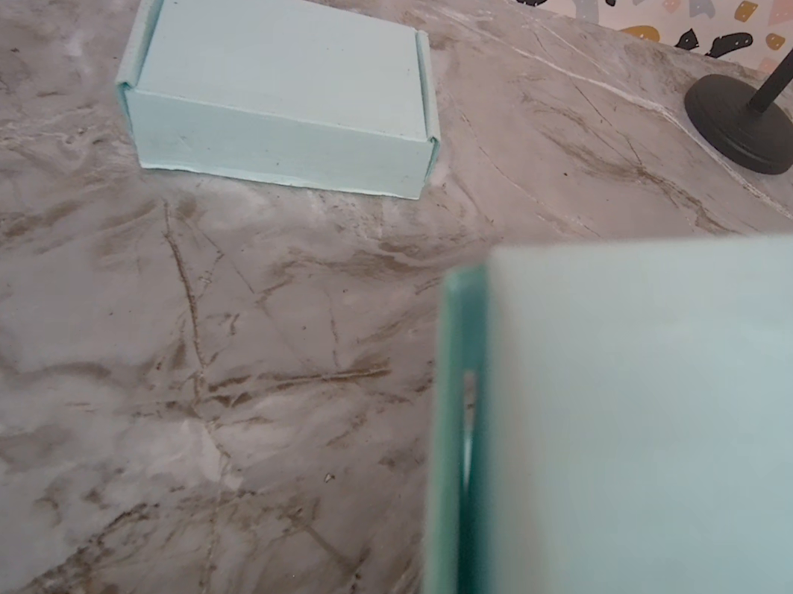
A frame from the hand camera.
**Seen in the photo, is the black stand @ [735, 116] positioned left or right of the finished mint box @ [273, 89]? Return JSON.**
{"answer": "right"}

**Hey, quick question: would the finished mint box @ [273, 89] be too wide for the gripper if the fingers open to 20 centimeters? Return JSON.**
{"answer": false}

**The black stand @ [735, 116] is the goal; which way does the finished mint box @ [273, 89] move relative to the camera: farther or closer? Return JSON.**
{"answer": "farther"}

